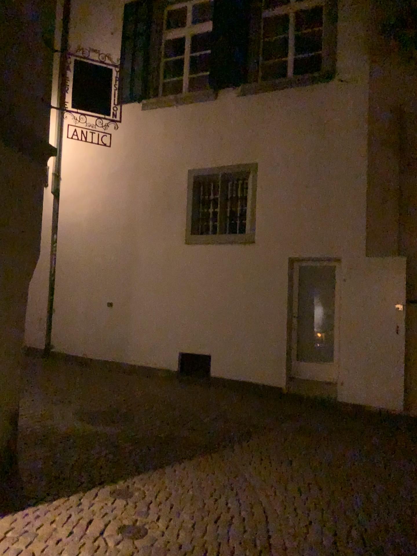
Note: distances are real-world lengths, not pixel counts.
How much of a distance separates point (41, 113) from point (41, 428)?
3.14m

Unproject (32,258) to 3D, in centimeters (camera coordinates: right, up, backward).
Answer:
(-161, 12, -426)

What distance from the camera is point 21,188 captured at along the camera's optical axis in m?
4.06

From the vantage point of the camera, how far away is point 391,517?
3.58 metres

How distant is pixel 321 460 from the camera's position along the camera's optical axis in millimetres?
4711

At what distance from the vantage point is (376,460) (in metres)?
4.77

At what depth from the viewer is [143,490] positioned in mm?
3824

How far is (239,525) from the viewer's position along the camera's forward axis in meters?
3.35

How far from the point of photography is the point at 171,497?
147 inches

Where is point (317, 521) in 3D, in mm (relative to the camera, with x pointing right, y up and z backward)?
(821, -1871, -3477)

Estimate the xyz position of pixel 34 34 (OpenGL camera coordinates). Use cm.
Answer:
(-159, 218, -425)

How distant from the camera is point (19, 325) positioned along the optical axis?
4.16 metres

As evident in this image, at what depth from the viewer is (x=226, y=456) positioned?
15.5 ft

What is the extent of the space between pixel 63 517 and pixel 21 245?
2.22m
